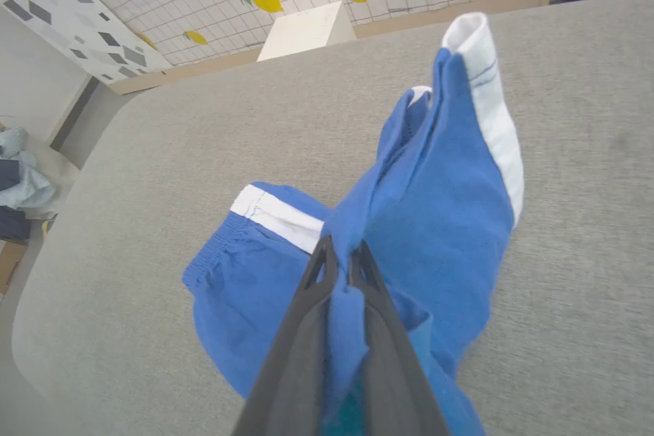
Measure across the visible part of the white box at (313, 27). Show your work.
Actual size ≈ 24.0 cm
Endpoints: (266, 39), (349, 19)
Size in pixels = √((349 − 266)² + (39 − 19)²) = 85 px
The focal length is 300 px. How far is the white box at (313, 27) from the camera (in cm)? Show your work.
Distance from the camera = focal length × actual size ÷ size in pixels = 300 × 24.0 ÷ 85 = 84.7 cm
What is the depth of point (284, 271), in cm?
19.4
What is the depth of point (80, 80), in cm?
167.6
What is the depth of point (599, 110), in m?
0.195
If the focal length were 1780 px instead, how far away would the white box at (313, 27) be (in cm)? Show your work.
Distance from the camera = focal length × actual size ÷ size in pixels = 1780 × 24.0 ÷ 85 = 502.6 cm
